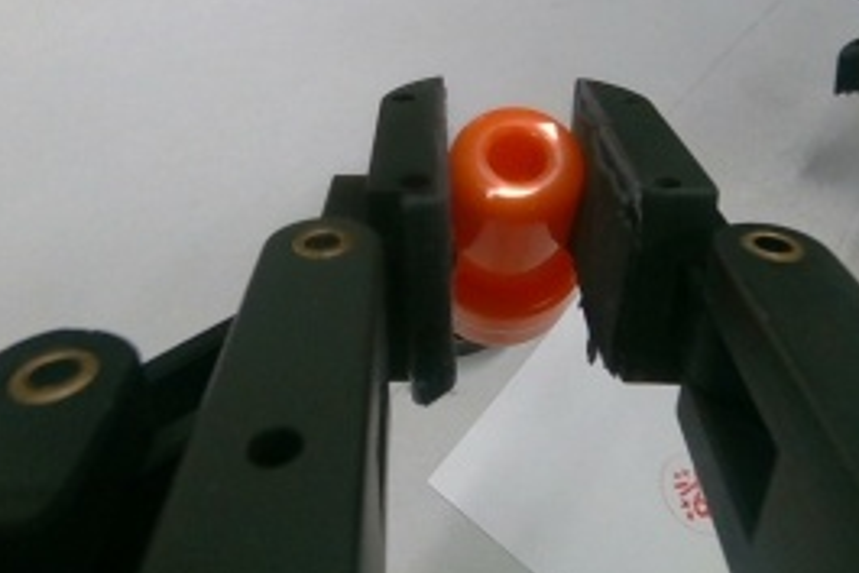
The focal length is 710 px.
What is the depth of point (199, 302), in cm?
21.2
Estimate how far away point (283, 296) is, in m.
0.067
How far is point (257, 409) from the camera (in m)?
0.054
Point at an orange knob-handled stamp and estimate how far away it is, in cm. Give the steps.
Position in the image: (513, 150)
Opposite edges: (517, 108), (517, 341)
Size in pixels = 341 - 108 = 233 px
Real size ~ 3.6 cm
Depth = focal length * real size / size in pixels = 710 * 3.6 / 233 = 11.0 cm
